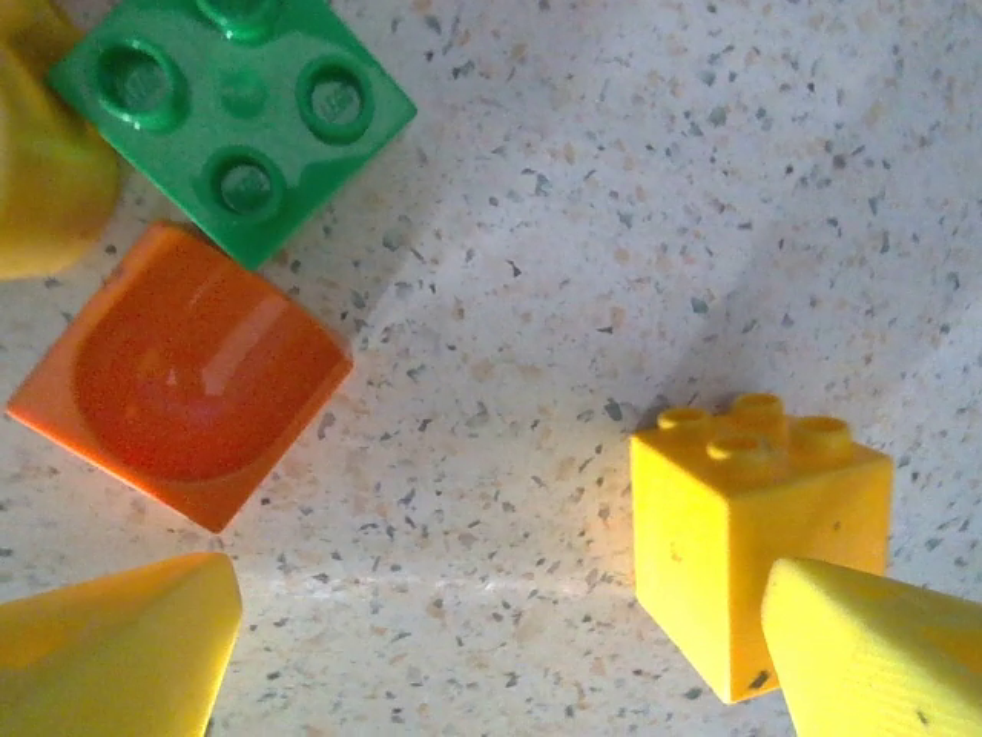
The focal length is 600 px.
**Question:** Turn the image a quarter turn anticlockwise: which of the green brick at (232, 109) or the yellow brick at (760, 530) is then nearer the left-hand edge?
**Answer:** The green brick.

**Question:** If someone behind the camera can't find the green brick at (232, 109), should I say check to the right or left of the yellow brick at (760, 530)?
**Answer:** Left.

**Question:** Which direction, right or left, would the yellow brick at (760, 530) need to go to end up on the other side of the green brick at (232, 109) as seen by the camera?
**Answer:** Left.

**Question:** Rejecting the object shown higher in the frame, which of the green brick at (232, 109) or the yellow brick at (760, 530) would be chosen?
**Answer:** The yellow brick.

